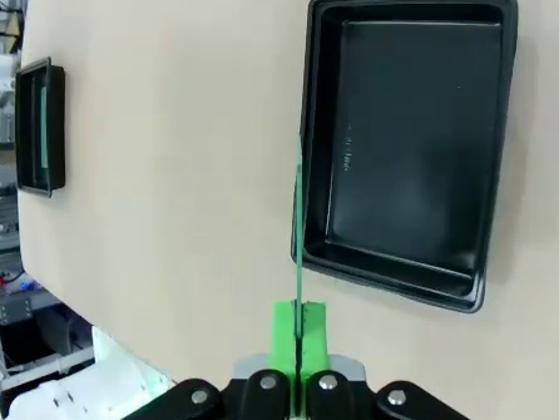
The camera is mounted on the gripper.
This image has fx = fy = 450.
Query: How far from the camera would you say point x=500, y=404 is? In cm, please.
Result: 26.7 cm
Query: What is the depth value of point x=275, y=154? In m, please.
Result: 0.358 m
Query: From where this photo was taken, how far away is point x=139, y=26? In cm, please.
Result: 44.4 cm
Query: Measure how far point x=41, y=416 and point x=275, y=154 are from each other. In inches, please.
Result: 24.0 in
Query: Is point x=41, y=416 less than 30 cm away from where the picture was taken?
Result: no
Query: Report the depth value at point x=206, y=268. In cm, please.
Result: 42.3 cm
